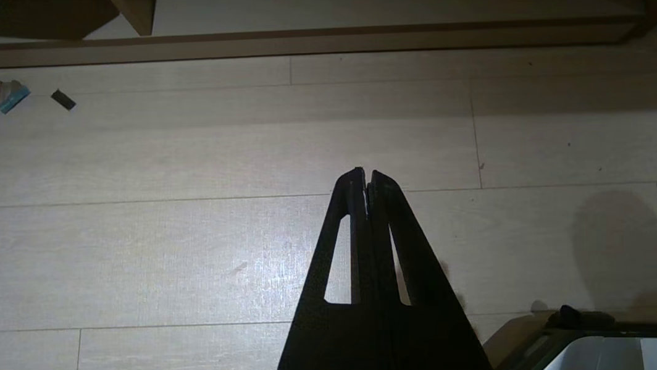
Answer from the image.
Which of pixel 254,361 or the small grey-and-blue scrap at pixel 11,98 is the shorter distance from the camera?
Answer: Pixel 254,361
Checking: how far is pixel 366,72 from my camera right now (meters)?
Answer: 0.700 m
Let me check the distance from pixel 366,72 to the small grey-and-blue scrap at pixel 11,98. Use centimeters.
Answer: 61.9 cm
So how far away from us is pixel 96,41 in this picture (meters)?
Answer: 0.643 m
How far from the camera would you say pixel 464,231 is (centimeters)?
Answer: 63.3 cm
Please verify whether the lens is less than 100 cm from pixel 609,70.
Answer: Yes
